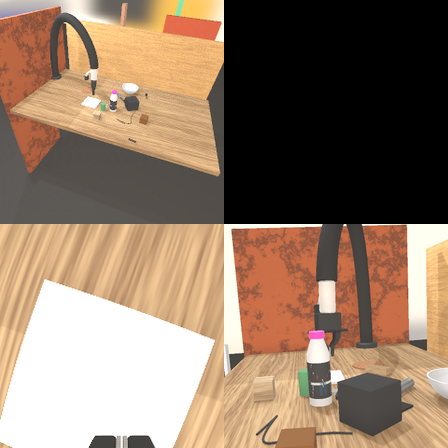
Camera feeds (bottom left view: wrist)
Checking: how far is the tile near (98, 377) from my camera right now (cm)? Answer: About 15.9cm.
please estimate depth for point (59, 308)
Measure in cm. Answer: About 16.1cm.
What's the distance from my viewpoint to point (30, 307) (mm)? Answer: About 168mm.
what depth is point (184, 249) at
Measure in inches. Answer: About 6.4in.
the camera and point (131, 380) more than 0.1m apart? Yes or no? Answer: Yes.
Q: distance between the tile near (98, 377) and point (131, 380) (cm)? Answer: About 1.8cm.
